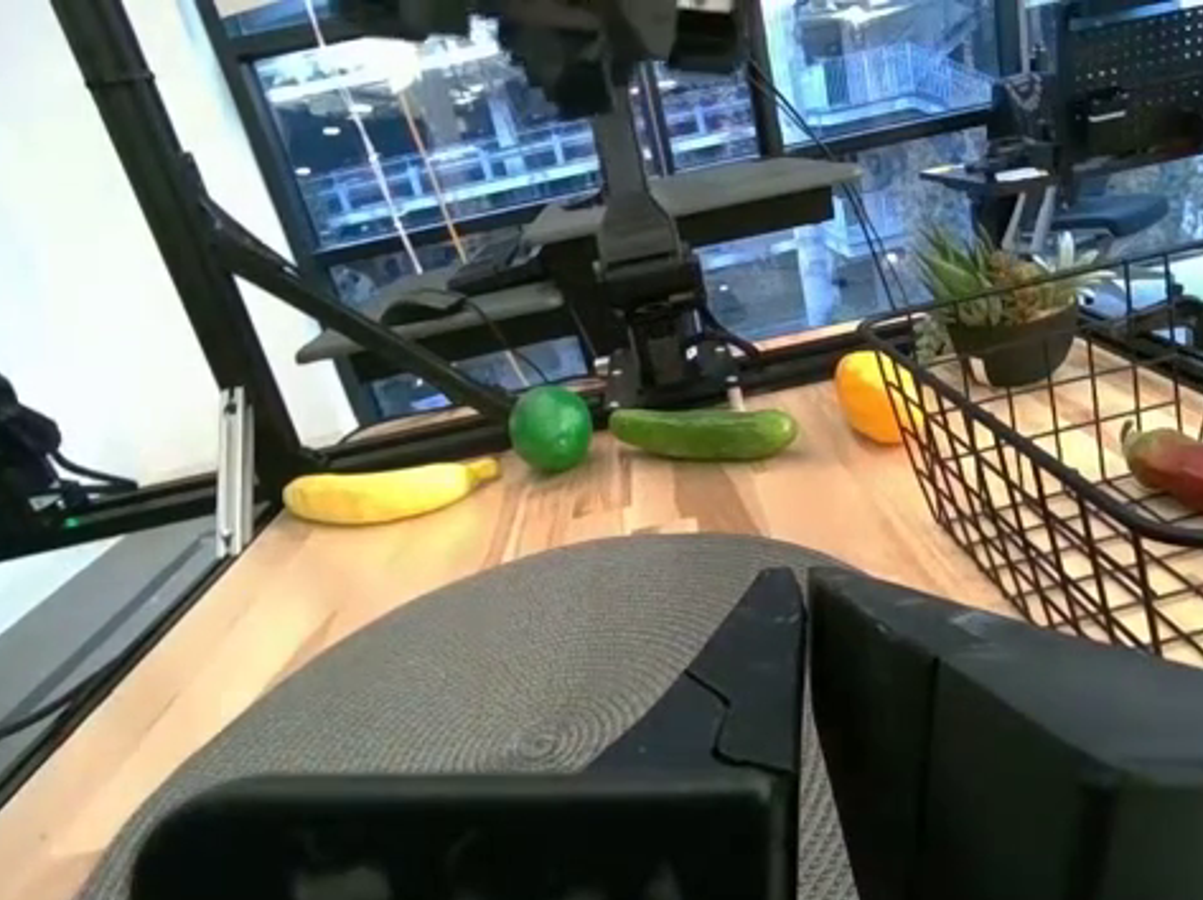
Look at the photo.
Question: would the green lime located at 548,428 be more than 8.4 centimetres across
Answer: No.

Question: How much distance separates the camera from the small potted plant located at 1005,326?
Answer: 62.3 centimetres.

